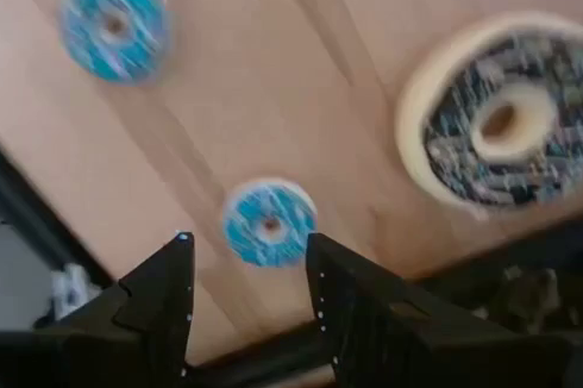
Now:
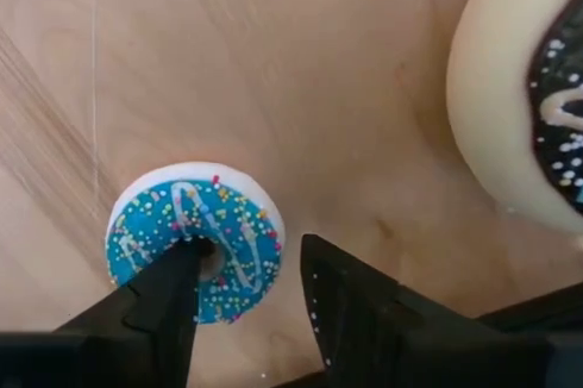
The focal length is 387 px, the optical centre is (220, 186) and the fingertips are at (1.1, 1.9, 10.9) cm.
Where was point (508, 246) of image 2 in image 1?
[447, 221]
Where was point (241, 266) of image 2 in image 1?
[297, 233]
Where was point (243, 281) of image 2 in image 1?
[298, 241]
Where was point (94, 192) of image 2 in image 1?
[209, 191]
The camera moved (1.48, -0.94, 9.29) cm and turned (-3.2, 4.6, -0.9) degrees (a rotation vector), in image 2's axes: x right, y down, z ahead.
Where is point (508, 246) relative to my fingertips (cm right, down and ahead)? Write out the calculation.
Same point in image 1: (447, 221)
Lens distortion: small
Without the rotation = (447, 221) rotated by (3.2, -4.6, 0.9) degrees = (406, 201)
Parallax in x = 406 − 508 = -102 px
Pixels from centre = 406 − 220 = 186 px
Depth = (focal length × move right − pixels from centre × move ahead) ÷ parallax = (387 × 1.48 − 186 × 9.29) ÷ (-102) = (572.76 − 1727.94) ÷ (-102) = -1155.18 ÷ (-102) = 11.3 cm
Right of the camera = (x − centre x) × depth ÷ focal length = (508 − 220) × 11.3 ÷ 387 = 8.4 cm
Down from the camera = (y − centre y) × depth ÷ focal length = (246 − 186) × 11.3 ÷ 387 = 1.8 cm
Offset = (right, down, depth) − fingertips = (8.4, 1.8, 11.3) − (1.1, 1.9, 10.9) = (7.3, -0.1, 0.4) cm
Would the fingertips close on that exact spot? no
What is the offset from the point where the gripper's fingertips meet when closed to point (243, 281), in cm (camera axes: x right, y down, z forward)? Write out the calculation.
Same point in image 1: (298, 241)
Lens distortion: small
Without the rotation = (298, 241) rotated by (3.2, -4.6, 0.9) degrees = (265, 219)
Parallax in y = 219 − 281 = -62 px
Pixels from centre = 219 − 186 = 33 px
Depth = (focal length × move down − pixels from centre × move ahead) ÷ parallax = (387 × (-0.94) − 33 × 9.29) ÷ (-62) = (-363.78 − 306.57) ÷ (-62) = -670.35 ÷ (-62) = 10.8 cm
Right of the camera = (x − centre x) × depth ÷ focal length = (243 − 220) × 10.8 ÷ 387 = 0.6 cm
Down from the camera = (y − centre y) × depth ÷ focal length = (281 − 186) × 10.8 ÷ 387 = 2.7 cm
Offset = (right, down, depth) − fingertips = (0.6, 2.7, 10.8) − (1.1, 1.9, 10.9) = (-0.5, 0.8, -0.1) cm
Would the fingertips close on that exact spot? yes
